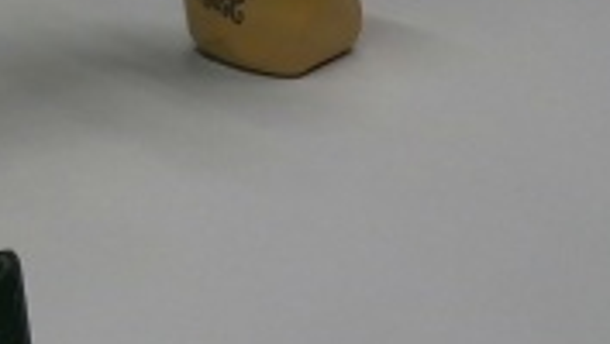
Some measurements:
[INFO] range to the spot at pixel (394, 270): 22.4cm
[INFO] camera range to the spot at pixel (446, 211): 24.9cm
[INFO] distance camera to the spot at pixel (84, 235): 24.6cm
